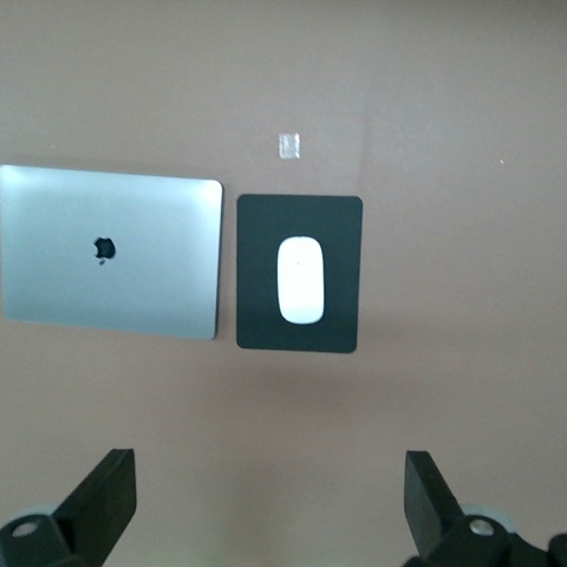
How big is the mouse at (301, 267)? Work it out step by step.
True span ≈ 11.5 cm
Opposite edges: (301, 236), (301, 324)
Span in pixels = 324 - 236 = 88 px
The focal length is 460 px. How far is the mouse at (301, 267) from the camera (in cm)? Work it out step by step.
Depth = focal length · true span / span in pixels = 460 · 11.5 / 88 = 60.1 cm
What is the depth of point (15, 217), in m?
0.611
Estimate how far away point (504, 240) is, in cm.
57.9
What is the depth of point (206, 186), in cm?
58.6
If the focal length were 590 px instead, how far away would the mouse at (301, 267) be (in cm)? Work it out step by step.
Depth = focal length · true span / span in pixels = 590 · 11.5 / 88 = 77.1 cm
